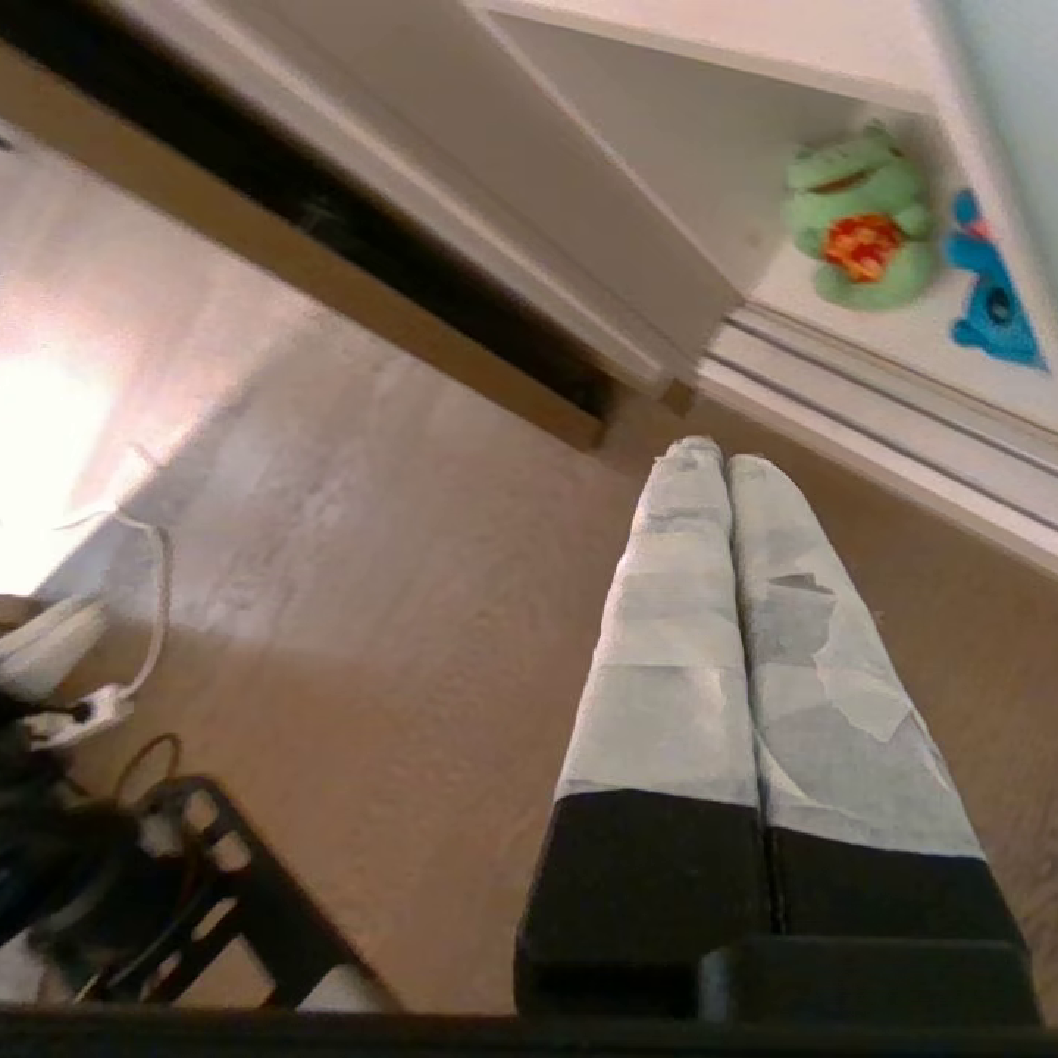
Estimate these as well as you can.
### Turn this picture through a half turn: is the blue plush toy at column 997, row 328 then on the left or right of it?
left

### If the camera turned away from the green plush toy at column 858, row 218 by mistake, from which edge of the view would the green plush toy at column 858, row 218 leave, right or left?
right

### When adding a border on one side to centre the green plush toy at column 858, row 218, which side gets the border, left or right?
right

